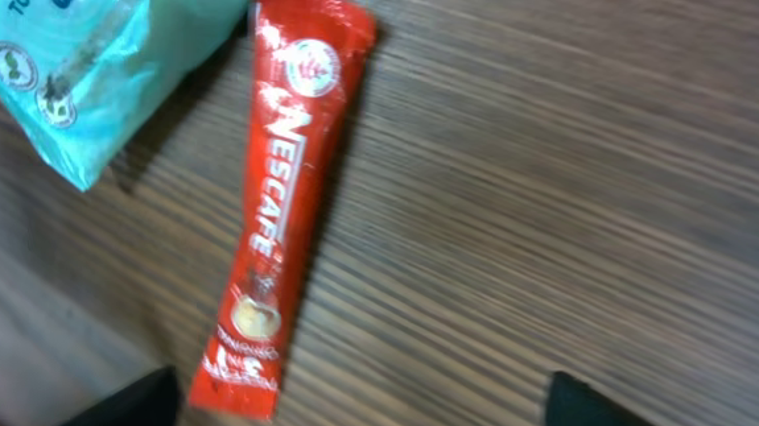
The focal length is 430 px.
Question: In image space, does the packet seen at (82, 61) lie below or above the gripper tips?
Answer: The packet seen at (82, 61) appears above the gripper tips in the camera image.

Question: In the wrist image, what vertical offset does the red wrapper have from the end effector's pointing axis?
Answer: You need 7.3 cm up.

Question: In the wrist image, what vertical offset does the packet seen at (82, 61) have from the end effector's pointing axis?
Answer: You need 6.5 cm up.

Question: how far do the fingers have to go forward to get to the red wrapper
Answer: Estimated 5.6 cm.

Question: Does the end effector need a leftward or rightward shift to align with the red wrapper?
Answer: Left, that's it.

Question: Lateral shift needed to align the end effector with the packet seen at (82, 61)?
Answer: Something like 8.5 cm to the left.

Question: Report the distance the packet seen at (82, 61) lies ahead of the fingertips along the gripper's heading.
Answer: Estimated 6.7 cm.

